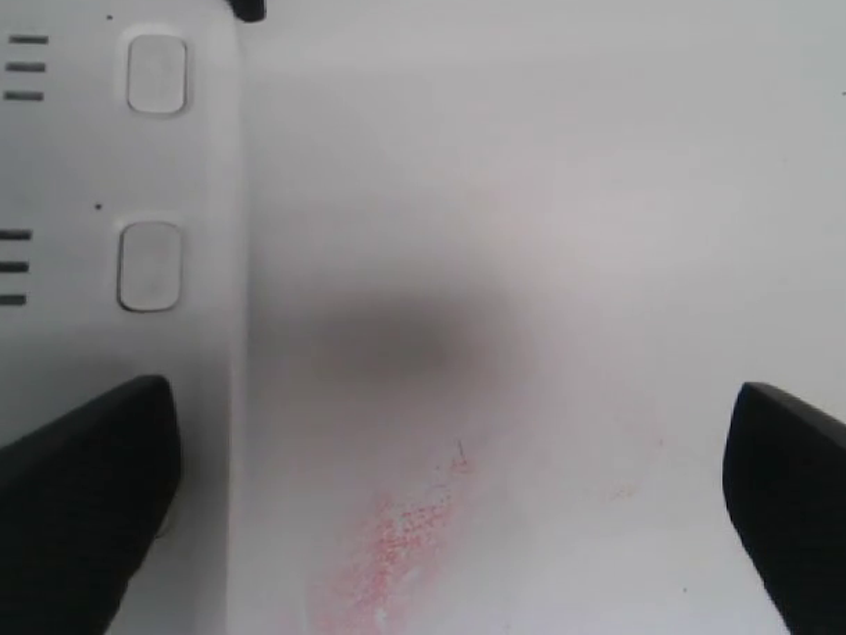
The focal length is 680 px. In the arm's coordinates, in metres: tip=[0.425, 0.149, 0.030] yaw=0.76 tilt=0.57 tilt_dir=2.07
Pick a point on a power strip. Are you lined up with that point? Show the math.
Power strip: at (84, 161)
Going straight down, the gripper lands at: (413, 448)
Error right in the picture: about -0.073 m
Error up in the picture: about 0.057 m
Picture right, in the arm's axes = (cos(yaw), sin(yaw)) = (cos(0.76), sin(0.76)) = (0.725, 0.689)
Picture up, in the arm's axes = (-sin(yaw), cos(yaw)) = (-0.689, 0.725)
Move = error right * picture right + error up * picture up = -0.073 * (0.725, 0.689) + 0.057 * (-0.689, 0.725) = (-0.092, -0.009) m
Goal = tip + move = (0.425, 0.149) + (-0.092, -0.009) = (0.333, 0.140) m
Distance to move = sqrt((-0.092)^2 + (-0.009)^2) = 0.092 m
Lined up (within 0.02 m)? 0.092 >= 0.02, so no
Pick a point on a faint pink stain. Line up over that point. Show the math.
Faint pink stain: at (403, 538)
Going straight down, the gripper lands at: (413, 448)
Error right in the picture: about -0.002 m
Error up in the picture: about -0.020 m
Picture right, in the arm's axes = (cos(yaw), sin(yaw)) = (cos(0.76), sin(0.76)) = (0.725, 0.689)
Picture up, in the arm's axes = (-sin(yaw), cos(yaw)) = (-0.689, 0.725)
Move = error right * picture right + error up * picture up = -0.002 * (0.725, 0.689) + (-0.020) * (-0.689, 0.725) = (0.012, -0.016) m
Goal = tip + move = (0.425, 0.149) + (0.012, -0.016) = (0.437, 0.133) m
Distance to move = sqrt(0.012^2 + (-0.016)^2) = 0.02000 m
Lined up to begin with (within 0.02 m)? 0.02000 >= 0.02, so no
